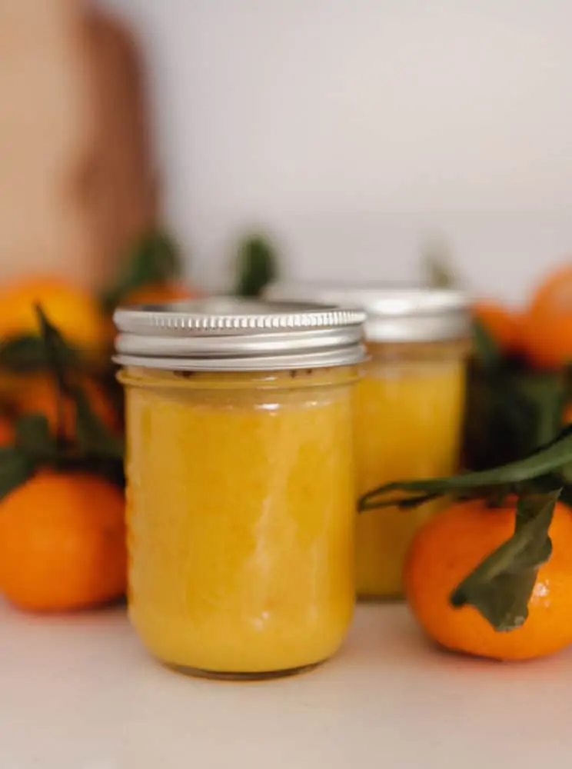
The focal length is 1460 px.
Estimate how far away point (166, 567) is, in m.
0.43
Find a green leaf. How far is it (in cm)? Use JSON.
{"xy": [512, 567], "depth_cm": 40.4}
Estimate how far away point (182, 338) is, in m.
0.42
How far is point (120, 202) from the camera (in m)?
0.71
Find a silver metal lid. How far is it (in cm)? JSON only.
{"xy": [237, 336], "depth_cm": 41.5}
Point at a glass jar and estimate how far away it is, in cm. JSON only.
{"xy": [241, 484], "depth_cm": 42.4}
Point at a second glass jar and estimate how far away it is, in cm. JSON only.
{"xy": [400, 411], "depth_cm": 48.8}
